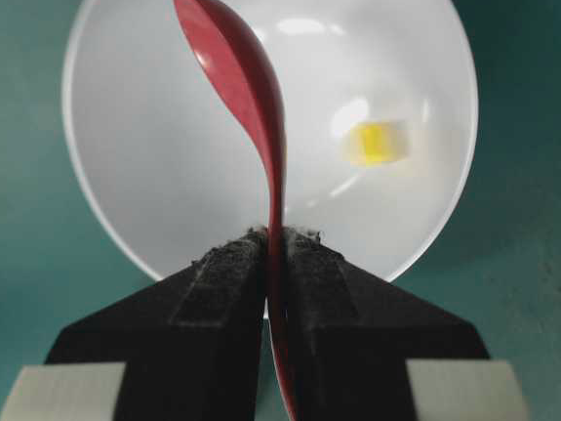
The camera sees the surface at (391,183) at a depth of 27 cm.
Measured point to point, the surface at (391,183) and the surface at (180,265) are 10 cm apart.
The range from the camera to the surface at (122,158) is 27 cm.
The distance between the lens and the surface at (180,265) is 27 cm.
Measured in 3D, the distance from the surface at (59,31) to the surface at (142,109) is 7 cm.
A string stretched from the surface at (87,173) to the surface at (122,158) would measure 2 cm.
